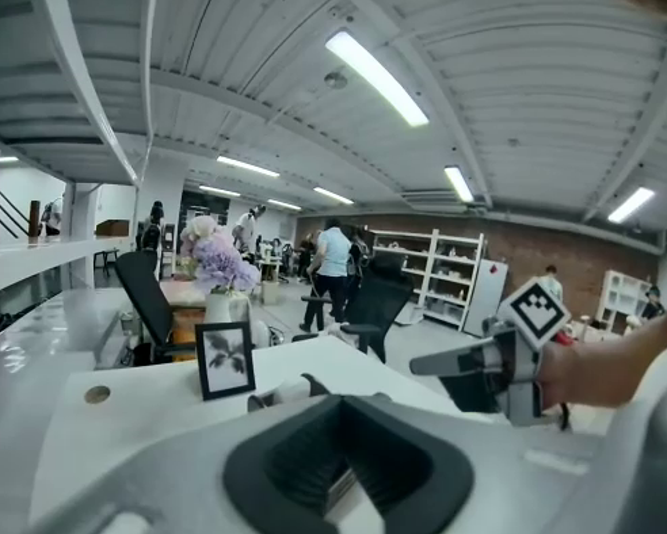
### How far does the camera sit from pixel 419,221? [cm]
Depth: 486.2 cm.

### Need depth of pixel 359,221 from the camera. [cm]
The camera is 594.7 cm from pixel 359,221.

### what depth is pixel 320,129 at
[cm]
Somewhere near 286.3 cm.

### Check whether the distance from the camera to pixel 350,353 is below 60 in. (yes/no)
yes

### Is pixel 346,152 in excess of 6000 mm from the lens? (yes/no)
no

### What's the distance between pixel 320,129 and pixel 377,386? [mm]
It's about 3410 mm.

